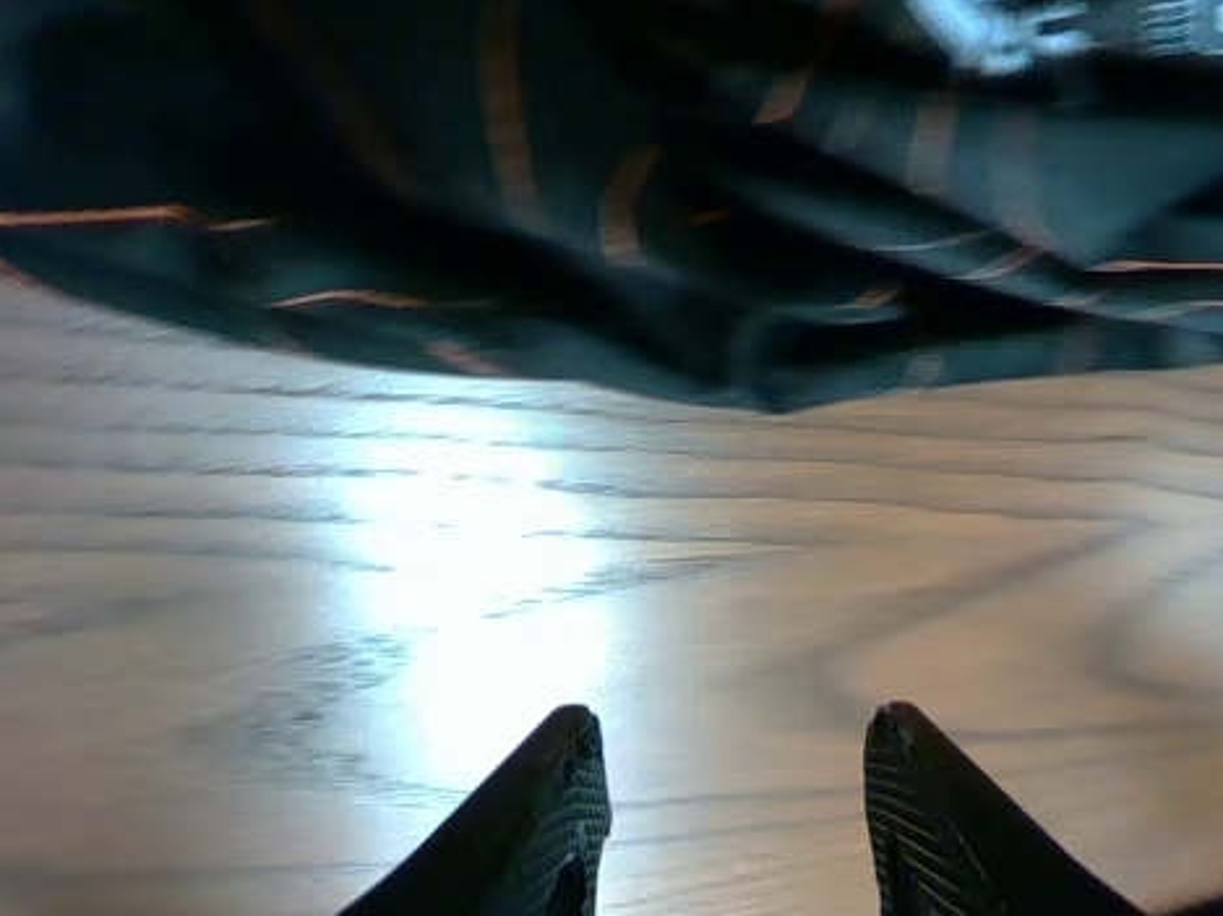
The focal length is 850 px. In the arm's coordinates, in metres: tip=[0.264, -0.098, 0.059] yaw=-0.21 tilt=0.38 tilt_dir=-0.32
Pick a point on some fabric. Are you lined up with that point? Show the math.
Fabric: at (697, 189)
Spot straight below the gripper: (586, 455)
Gap right in the picture ≈ 0.021 m
Gap up in the picture ≈ 0.046 m
Picture right, in the arm's axes = (cos(yaw), sin(yaw)) = (cos(-0.21), sin(-0.21)) = (0.978, -0.208)
Picture up, in the arm's axes = (-sin(yaw), cos(yaw)) = (0.208, 0.978)
Move = gap right * picture right + gap up * picture up = 0.021 * (0.978, -0.208) + 0.046 * (0.208, 0.978) = (0.030, 0.041) m
Goal = tip + move = (0.264, -0.098) + (0.030, 0.041) = (0.294, -0.057) m
Distance to move = sqrt(0.030^2 + 0.041^2) = 0.051 m
Lined up (within 0.02 m)? 0.051 >= 0.02, so no
